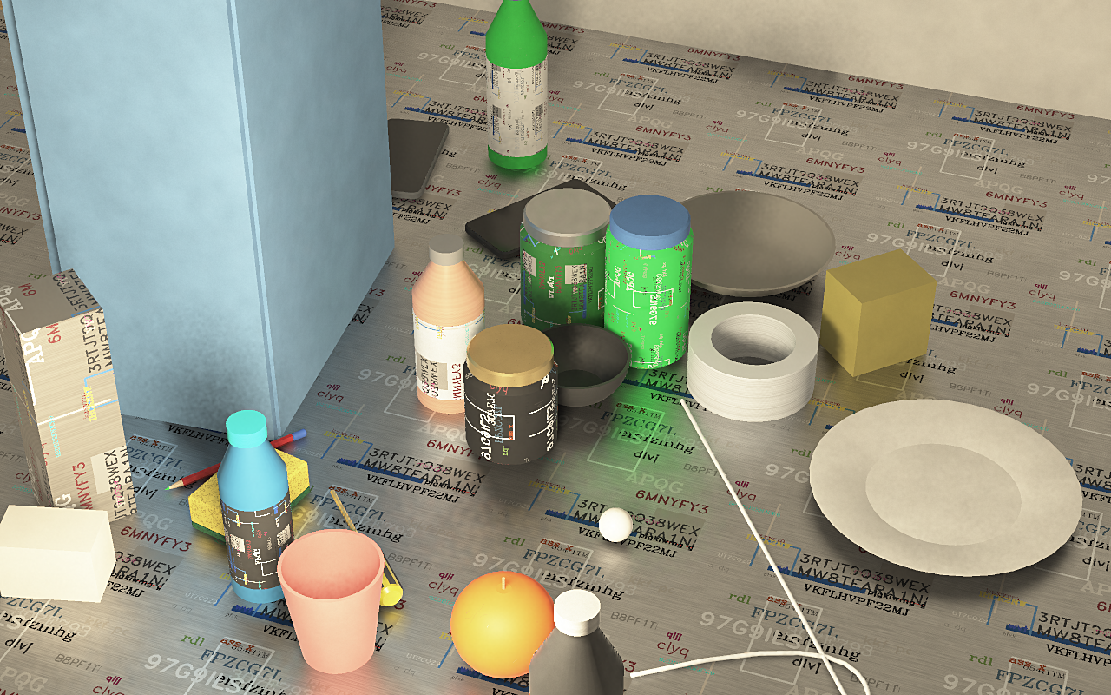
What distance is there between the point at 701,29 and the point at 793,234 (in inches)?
16.55

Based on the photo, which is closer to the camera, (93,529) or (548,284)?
(93,529)

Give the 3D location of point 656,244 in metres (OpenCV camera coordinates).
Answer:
(0.088, -0.090, 1.691)

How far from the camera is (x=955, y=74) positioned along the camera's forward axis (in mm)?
2175

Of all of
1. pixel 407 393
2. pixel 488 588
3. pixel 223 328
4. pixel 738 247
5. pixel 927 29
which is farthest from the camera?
pixel 927 29

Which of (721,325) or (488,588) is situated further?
(721,325)

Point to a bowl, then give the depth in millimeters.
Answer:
[756,243], 1935 millimeters

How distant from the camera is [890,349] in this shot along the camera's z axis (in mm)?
1770

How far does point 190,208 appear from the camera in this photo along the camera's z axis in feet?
5.132

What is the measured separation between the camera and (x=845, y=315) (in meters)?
1.750

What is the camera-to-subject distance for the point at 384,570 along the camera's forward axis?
1.530 metres

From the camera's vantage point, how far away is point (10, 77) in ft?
7.258

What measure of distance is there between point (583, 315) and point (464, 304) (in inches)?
6.42

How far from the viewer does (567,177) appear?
2.042 meters

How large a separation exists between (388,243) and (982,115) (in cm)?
69.7

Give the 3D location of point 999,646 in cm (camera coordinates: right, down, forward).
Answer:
(34.3, 23.1, 149.6)

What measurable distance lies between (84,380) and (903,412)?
702 millimetres

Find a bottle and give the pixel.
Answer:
(445, 323)

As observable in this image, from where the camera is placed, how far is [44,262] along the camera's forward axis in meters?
1.913
